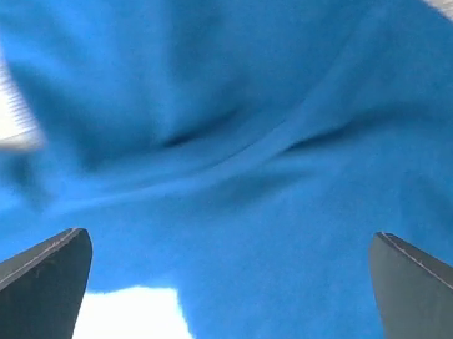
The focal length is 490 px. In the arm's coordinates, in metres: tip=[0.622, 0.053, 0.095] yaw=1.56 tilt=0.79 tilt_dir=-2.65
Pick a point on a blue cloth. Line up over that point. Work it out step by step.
Blue cloth: at (248, 110)
Going straight down, the gripper lands at: (302, 189)
Offset right in the picture ≈ -0.024 m
Offset up in the picture ≈ 0.034 m
Picture right, in the arm's axes = (cos(yaw), sin(yaw)) = (cos(1.56), sin(1.56)) = (0.011, 1.000)
Picture up, in the arm's axes = (-sin(yaw), cos(yaw)) = (-1.000, 0.011)
Move = offset right × picture right + offset up × picture up = -0.024 × (0.011, 1.000) + 0.034 × (-1.000, 0.011) = (-0.034, -0.024) m
Goal = tip + move = (0.622, 0.053) + (-0.034, -0.024) = (0.588, 0.029) m
Length of the move = √((-0.034)² + (-0.024)²) = 0.042 m
Lined up before moving (within 0.02 m)? 0.042 ≥ 0.02, so no
